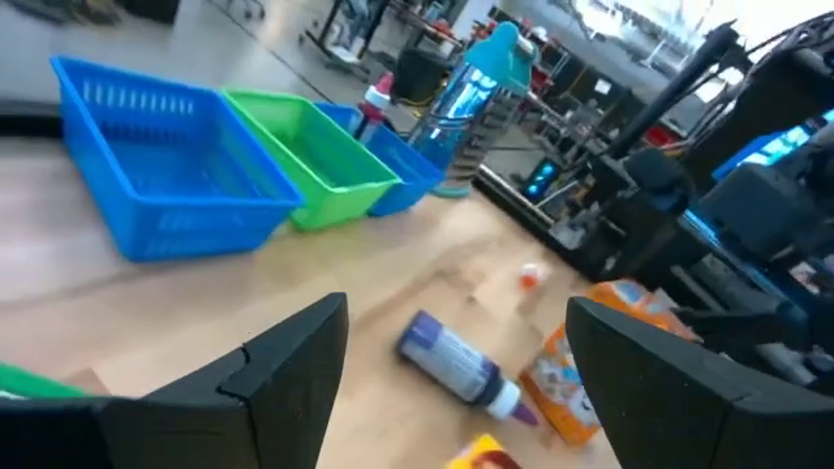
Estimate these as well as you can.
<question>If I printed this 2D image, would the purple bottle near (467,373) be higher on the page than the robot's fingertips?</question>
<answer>No.</answer>
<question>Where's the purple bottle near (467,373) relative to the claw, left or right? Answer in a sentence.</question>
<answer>With respect to the fingers, the purple bottle near (467,373) is located on the right.</answer>
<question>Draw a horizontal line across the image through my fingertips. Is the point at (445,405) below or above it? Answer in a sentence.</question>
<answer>In the image, the point at (445,405) is below the fingertips.</answer>
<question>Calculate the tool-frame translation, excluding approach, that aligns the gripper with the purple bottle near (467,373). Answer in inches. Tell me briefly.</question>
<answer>It's 1.1 inches to the right and 6.5 inches down.</answer>
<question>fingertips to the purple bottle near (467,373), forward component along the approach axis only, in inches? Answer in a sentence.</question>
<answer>Along where the gripper points, the separation between its tips and the purple bottle near (467,373) is 7.4 inches.</answer>
